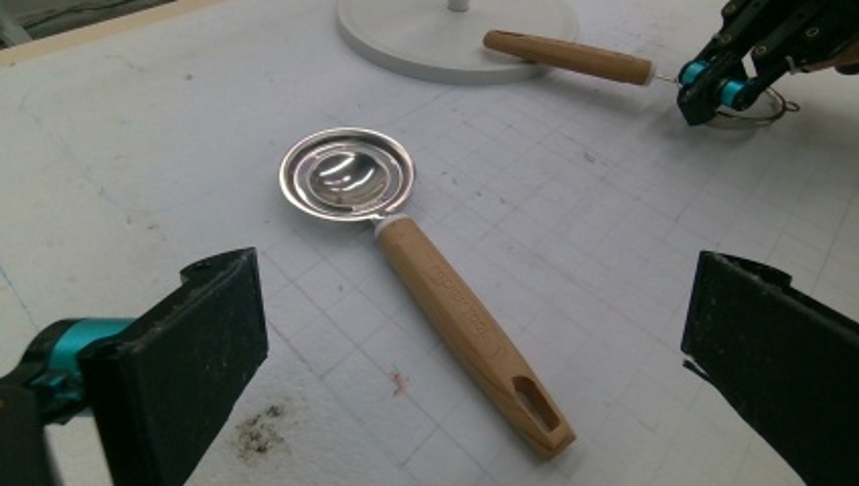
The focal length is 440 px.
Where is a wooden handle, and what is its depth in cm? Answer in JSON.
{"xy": [469, 329], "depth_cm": 18.1}
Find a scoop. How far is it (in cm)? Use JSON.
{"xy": [347, 169], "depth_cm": 24.3}
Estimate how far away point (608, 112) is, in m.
0.315
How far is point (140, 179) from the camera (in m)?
0.246
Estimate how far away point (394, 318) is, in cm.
20.0
